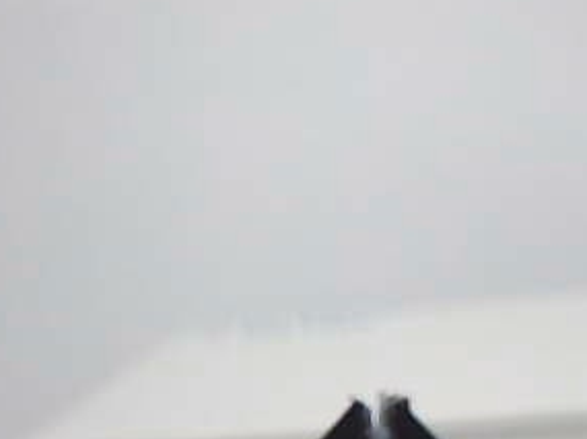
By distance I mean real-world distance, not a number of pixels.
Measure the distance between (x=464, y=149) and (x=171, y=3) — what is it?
0.287 metres

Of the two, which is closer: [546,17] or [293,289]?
[546,17]

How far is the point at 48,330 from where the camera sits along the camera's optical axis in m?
0.927

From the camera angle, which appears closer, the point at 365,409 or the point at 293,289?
the point at 365,409

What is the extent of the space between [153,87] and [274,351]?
34.7cm

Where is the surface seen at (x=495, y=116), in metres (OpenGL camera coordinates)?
(0.173, 0.089, -0.788)

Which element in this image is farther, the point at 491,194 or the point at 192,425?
the point at 491,194

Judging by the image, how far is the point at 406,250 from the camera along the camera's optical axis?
2.720ft

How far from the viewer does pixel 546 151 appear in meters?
0.783

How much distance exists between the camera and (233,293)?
87.6 centimetres

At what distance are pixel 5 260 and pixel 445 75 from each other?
0.455 m

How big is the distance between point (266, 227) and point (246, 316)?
8.9cm

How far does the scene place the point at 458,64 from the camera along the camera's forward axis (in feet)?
2.581

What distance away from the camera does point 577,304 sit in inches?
22.83

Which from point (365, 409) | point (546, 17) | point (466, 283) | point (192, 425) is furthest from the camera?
point (466, 283)

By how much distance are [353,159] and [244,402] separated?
1.211 ft

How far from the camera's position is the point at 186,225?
2.862 ft

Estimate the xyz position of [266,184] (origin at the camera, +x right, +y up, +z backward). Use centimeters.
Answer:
(-2.4, 3.2, -84.7)

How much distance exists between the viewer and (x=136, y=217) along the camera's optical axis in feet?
2.893

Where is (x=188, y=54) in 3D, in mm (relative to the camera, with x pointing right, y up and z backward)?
(-92, 146, -839)

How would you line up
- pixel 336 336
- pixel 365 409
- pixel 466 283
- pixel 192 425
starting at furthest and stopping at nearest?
1. pixel 466 283
2. pixel 336 336
3. pixel 192 425
4. pixel 365 409

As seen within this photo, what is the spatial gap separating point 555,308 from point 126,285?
1.493ft

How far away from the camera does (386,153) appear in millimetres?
816
